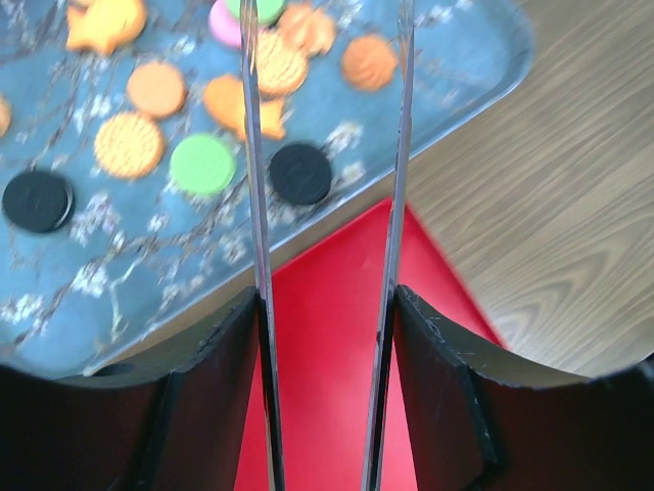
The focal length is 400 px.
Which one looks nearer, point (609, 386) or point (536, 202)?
point (609, 386)

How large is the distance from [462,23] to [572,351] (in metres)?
0.26

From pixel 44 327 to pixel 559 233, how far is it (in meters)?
0.38

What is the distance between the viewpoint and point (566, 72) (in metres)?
0.31

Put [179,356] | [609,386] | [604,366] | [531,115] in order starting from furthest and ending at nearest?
[531,115] > [604,366] > [179,356] > [609,386]

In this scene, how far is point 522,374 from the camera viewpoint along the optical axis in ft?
0.23

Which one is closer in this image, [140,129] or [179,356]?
[179,356]

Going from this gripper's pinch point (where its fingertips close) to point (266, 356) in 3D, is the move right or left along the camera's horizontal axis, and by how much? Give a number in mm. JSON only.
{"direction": "left", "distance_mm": 22}

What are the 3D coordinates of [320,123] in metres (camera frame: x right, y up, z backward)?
(-0.007, 0.093, -0.296)

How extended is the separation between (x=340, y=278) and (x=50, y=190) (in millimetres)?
217

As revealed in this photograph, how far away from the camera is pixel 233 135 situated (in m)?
0.29

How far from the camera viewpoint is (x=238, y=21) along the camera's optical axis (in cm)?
29.2

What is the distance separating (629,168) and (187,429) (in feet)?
1.15

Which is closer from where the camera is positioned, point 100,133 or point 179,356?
point 179,356

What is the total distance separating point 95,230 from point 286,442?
203mm

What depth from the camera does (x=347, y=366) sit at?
27.9cm

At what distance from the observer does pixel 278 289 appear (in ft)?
0.93

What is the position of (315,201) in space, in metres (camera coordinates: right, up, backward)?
(-0.011, 0.034, -0.283)

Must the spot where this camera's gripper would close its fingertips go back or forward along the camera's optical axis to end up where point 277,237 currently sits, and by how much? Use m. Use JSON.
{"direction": "forward", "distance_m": 0.135}

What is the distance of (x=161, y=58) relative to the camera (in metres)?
0.30

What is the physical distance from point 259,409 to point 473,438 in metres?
0.24

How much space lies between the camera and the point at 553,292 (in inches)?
11.25

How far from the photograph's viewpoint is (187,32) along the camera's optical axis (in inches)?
11.89

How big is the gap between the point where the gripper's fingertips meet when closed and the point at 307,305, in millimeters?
136

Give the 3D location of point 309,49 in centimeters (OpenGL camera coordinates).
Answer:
(-1.5, 14.4, -28.9)

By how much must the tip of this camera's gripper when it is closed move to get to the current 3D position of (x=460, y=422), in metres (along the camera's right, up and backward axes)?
(0.026, -0.014, 0.076)

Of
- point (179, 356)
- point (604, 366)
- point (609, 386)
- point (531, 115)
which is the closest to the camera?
point (609, 386)
